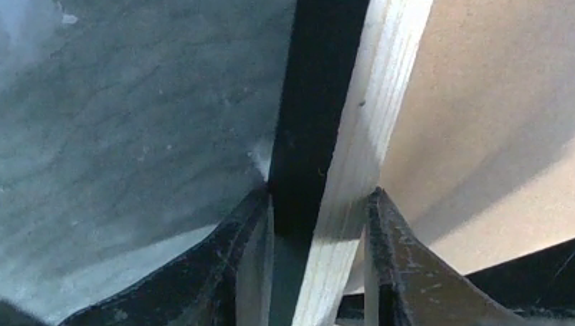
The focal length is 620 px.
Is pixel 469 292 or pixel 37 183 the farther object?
pixel 37 183

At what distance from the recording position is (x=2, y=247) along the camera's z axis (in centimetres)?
12.1

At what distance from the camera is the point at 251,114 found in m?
0.132

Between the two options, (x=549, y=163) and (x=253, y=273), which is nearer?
(x=253, y=273)

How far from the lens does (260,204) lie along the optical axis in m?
0.129

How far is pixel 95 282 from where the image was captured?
142mm

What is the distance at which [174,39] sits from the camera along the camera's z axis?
0.360 feet

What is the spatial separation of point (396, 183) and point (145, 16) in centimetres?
9.6

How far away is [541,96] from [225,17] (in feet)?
0.373

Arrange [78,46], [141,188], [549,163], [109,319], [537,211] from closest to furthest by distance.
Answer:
1. [109,319]
2. [78,46]
3. [141,188]
4. [549,163]
5. [537,211]

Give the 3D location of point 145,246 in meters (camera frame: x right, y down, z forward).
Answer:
(-0.031, 0.018, 0.142)

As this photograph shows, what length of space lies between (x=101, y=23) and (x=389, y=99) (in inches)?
2.33

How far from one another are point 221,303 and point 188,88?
0.159 feet

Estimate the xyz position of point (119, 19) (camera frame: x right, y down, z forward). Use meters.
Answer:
(-0.027, -0.023, 0.102)

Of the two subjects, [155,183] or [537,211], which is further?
[537,211]

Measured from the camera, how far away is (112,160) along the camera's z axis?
12.1 cm

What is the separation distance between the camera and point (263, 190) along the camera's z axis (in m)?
0.139

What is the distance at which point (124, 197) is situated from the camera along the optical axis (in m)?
0.129

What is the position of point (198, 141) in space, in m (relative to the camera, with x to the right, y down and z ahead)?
(-0.018, -0.005, 0.129)

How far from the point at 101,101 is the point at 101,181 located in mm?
19

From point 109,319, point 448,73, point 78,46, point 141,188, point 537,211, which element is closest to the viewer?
point 109,319

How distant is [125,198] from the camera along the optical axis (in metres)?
0.130

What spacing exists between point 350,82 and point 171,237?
0.055 metres
